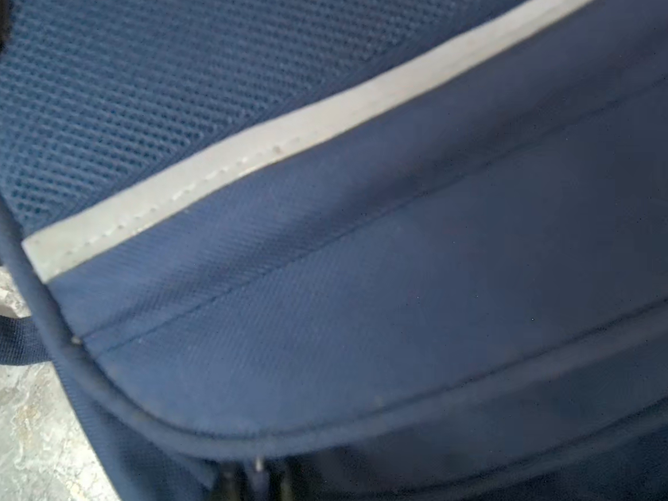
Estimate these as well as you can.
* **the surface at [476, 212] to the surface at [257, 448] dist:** 6 cm.
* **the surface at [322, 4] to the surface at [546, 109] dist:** 5 cm.
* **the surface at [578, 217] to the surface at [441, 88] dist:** 4 cm.
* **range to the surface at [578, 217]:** 9 cm.
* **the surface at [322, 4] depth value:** 8 cm.
